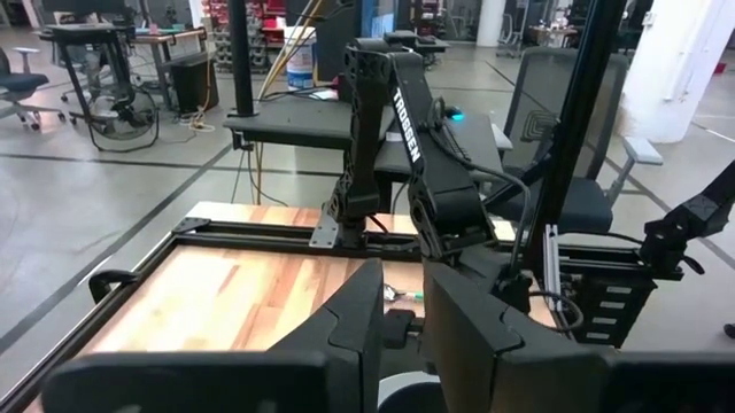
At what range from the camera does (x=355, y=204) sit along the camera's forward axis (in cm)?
68.3

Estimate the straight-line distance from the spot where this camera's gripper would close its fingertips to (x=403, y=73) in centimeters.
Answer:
38.9

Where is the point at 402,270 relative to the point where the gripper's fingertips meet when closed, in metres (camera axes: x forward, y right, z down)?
(0.607, 0.051, 0.097)

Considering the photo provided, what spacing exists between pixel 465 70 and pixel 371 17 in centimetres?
431.6

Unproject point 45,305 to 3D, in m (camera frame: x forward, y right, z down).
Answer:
(1.730, -1.531, 0.452)

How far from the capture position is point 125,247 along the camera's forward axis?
212.7 cm

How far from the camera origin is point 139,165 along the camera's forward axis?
3.070 meters

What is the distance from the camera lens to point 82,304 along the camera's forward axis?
1.742 metres

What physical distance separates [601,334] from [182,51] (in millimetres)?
5121

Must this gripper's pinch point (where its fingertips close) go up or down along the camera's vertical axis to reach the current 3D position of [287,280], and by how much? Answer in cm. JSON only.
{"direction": "down", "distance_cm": 11.1}

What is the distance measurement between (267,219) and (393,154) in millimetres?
388

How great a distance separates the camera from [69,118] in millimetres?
3841

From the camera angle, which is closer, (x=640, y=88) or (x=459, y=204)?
(x=459, y=204)

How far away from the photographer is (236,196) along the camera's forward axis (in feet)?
8.758

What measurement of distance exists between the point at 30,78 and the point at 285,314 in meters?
4.381

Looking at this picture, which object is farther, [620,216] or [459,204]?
[620,216]

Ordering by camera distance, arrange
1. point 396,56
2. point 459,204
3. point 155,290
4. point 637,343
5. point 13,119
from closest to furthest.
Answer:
point 459,204 → point 396,56 → point 155,290 → point 637,343 → point 13,119

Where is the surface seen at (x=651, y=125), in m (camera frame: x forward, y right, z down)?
(3.501, 2.672, -0.802)

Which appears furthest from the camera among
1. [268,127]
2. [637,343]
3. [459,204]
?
[637,343]

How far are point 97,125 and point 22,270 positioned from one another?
6.458ft

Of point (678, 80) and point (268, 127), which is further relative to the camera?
point (678, 80)

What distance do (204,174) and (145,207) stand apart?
55.6 centimetres

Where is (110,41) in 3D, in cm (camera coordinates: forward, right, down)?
(341.9, -241.7, -156.3)

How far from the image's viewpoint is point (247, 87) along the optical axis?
1.046 m

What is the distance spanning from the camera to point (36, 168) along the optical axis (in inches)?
116.31

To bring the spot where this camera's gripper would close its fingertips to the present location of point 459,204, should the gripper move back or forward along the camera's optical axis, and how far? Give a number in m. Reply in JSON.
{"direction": "forward", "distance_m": 0.294}

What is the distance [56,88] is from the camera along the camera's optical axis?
157.55 inches
